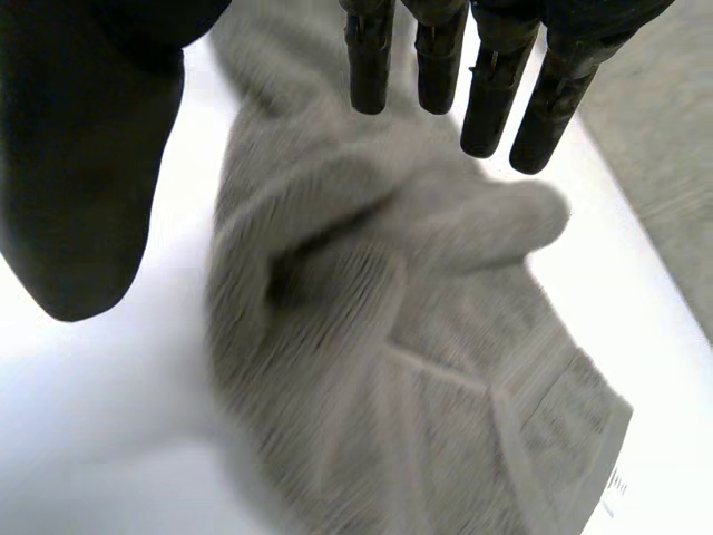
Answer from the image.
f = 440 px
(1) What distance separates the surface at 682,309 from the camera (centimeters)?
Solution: 59.0 cm
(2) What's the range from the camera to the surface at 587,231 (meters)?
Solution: 0.556 m
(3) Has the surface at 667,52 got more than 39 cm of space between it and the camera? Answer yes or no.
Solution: yes
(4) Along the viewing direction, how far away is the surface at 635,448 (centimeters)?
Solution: 43.6 cm
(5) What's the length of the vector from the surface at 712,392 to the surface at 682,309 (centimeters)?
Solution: 11.3 cm
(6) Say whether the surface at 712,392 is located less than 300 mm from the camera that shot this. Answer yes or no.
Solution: no
